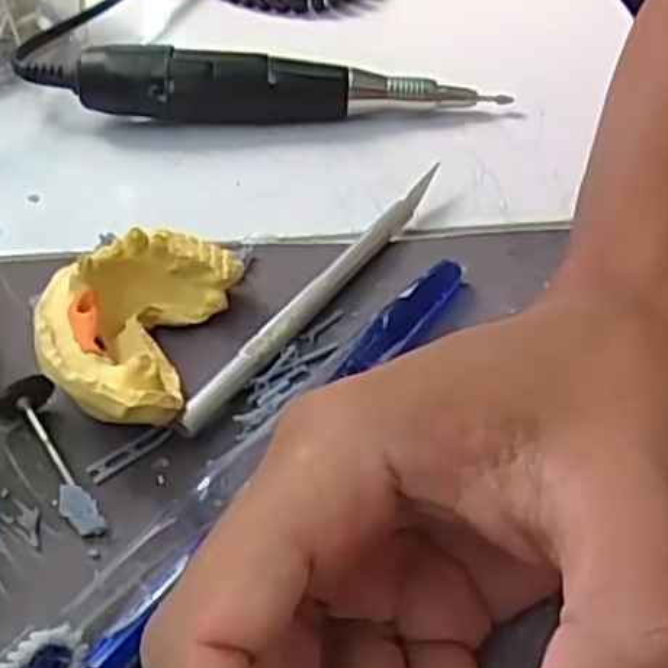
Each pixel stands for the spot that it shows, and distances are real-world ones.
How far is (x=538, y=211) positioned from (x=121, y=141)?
16.5 cm

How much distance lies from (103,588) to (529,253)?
0.166 m

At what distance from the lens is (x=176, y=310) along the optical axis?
25.8 centimetres

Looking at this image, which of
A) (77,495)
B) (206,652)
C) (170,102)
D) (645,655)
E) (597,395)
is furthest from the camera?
(170,102)

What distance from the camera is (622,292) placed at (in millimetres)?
191

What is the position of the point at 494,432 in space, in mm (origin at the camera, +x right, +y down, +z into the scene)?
(27, 17, 151)

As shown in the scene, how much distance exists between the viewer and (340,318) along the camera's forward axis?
10.37 inches

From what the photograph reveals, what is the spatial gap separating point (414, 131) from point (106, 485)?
0.619ft

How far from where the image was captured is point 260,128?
0.337 meters

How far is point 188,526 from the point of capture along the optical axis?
21.0 centimetres

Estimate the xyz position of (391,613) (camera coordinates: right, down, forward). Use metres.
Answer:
(0.011, 0.055, 0.176)

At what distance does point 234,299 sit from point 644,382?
14.4cm

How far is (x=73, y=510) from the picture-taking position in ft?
0.708

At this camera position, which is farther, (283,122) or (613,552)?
(283,122)

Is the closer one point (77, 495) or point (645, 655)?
point (645, 655)

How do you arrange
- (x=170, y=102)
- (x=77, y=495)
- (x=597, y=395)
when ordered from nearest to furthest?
(x=597, y=395), (x=77, y=495), (x=170, y=102)

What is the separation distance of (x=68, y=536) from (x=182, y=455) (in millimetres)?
35

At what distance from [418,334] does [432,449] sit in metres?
0.104

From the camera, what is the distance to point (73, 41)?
0.379m

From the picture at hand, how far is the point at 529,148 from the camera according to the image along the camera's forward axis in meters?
0.330

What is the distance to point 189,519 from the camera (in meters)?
0.211

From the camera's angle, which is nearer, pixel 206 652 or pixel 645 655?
pixel 645 655

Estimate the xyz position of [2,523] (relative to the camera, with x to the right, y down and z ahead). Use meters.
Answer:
(-0.084, 0.048, 0.217)
